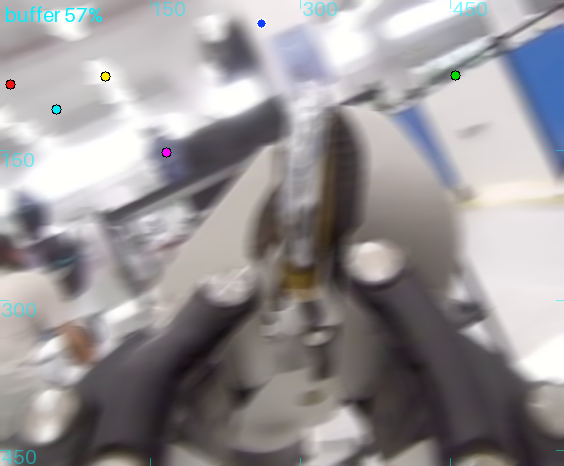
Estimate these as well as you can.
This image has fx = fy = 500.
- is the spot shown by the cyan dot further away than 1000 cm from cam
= No.
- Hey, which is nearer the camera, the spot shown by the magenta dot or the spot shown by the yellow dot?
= spot shown by the magenta dot
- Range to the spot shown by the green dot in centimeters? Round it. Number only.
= 377
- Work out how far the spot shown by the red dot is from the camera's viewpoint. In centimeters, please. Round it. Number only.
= 533
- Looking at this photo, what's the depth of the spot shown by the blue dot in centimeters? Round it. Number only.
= 340
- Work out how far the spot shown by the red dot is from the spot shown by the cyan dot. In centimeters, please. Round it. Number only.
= 70
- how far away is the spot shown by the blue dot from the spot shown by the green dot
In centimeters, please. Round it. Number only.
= 160
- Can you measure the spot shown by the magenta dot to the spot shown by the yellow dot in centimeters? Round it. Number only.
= 485
